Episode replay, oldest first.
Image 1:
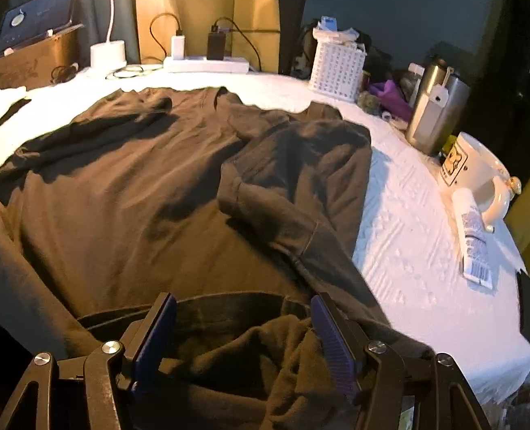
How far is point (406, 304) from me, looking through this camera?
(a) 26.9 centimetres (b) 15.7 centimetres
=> (b)
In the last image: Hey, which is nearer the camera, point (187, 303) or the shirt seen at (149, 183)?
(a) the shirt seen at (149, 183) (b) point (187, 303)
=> (b)
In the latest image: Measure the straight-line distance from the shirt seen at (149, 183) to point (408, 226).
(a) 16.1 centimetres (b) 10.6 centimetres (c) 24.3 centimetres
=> (c)
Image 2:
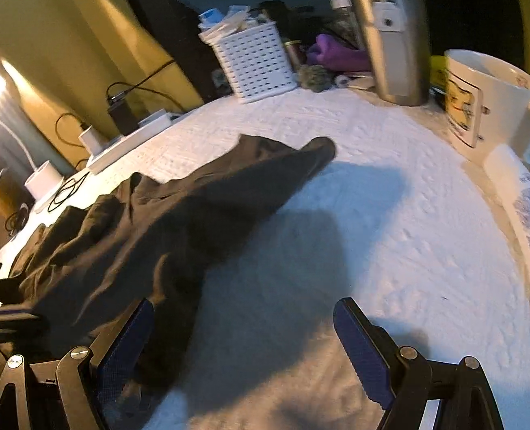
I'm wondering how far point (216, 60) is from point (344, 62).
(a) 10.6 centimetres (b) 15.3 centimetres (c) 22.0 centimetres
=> (c)
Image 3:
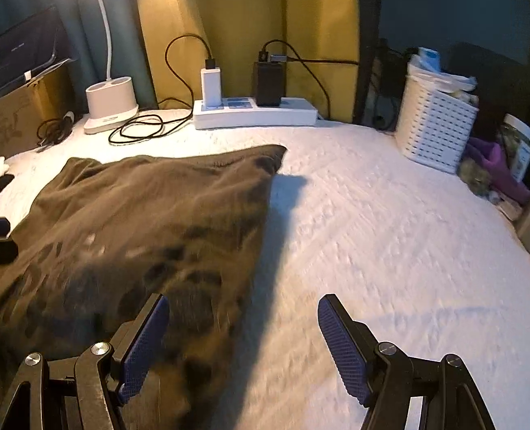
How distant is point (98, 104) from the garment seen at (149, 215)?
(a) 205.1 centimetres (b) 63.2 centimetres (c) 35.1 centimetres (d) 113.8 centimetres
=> (c)
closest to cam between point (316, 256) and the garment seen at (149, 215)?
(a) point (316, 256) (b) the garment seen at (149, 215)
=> (b)
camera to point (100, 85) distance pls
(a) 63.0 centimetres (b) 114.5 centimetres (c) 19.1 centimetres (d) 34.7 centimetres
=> (d)
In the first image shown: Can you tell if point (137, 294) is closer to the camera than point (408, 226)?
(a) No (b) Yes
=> (b)
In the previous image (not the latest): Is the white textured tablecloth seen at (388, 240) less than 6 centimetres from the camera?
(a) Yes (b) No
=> (b)
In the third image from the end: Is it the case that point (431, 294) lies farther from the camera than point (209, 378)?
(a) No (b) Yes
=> (b)
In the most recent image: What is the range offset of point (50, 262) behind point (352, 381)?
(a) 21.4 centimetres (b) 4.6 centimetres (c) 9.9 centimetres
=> (b)
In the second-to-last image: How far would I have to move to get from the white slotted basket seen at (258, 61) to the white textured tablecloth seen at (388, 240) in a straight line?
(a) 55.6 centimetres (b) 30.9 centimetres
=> (b)
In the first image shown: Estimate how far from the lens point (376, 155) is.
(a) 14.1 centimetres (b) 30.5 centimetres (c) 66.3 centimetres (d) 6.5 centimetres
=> (b)
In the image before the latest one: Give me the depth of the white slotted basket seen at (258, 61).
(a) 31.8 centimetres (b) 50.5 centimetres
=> (a)
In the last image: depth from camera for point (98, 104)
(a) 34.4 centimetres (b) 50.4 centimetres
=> (a)
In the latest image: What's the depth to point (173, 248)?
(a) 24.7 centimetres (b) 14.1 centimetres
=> (b)
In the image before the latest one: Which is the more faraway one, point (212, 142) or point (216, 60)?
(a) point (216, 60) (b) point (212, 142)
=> (a)
